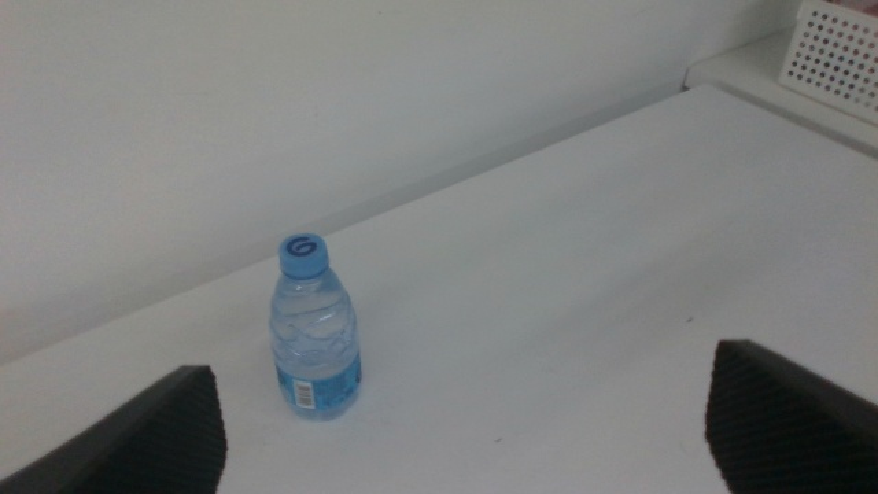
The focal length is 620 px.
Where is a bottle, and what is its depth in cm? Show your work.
Position in the image: (316, 336)
Edge pixels: (271, 331), (355, 321)
Span in pixels = sqrt((355 - 271)^2 + (331 - 321)^2) = 85 px
Real span ≈ 6.1 cm
Distance from the camera = focal length * real span / span in pixels = 620 * 6.1 / 85 = 44.5 cm
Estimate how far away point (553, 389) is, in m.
0.535
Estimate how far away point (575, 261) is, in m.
0.648
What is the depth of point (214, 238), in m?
0.658
